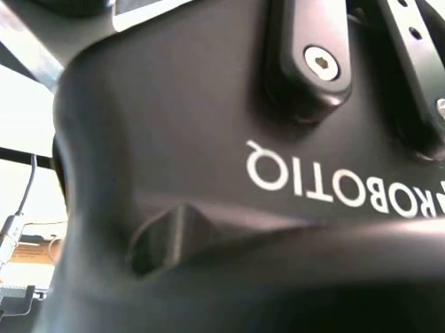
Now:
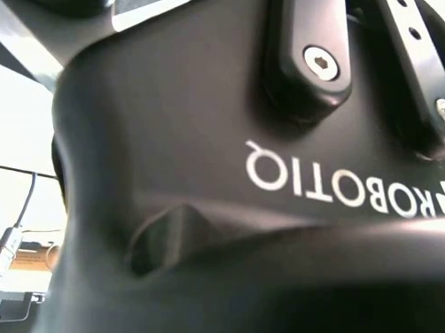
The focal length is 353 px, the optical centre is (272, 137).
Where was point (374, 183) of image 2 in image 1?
moved
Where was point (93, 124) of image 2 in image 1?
on the gripper
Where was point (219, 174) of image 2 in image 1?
moved
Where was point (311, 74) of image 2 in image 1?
moved
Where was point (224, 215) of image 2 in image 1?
moved
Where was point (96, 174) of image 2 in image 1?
on the gripper
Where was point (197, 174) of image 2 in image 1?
moved
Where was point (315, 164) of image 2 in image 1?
moved
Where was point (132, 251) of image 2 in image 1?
on the gripper
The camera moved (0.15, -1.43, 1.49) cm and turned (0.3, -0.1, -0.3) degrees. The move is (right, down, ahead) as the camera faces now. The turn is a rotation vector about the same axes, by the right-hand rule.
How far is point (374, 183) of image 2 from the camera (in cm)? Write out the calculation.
Same point in image 1: it moved, so can't triangulate
Estimated depth ≈ 8.1 cm
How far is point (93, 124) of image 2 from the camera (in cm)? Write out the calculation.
Same point in image 1: it moves with the camera, so can't triangulate
Estimated depth ≈ 6.5 cm
